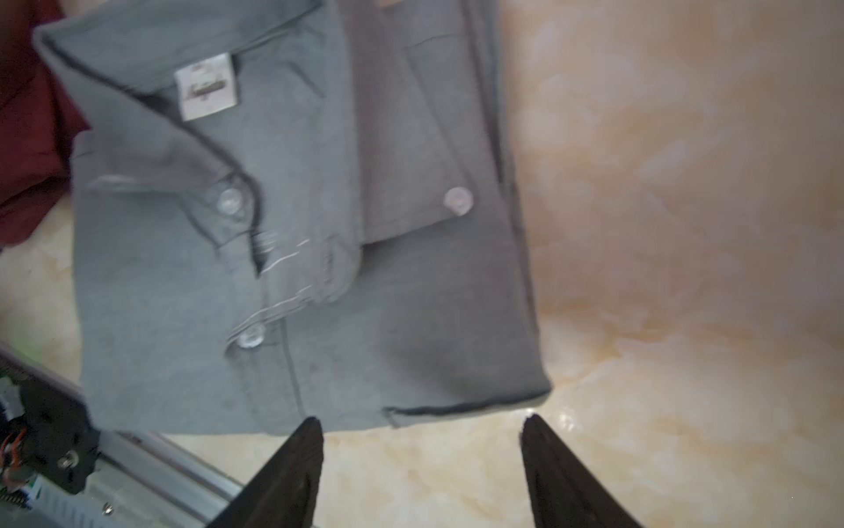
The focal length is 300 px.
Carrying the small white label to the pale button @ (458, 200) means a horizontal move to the right in the frame.
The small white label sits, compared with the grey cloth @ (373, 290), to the left in the photo.
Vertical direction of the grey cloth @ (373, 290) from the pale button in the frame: down
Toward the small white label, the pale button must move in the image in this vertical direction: up.
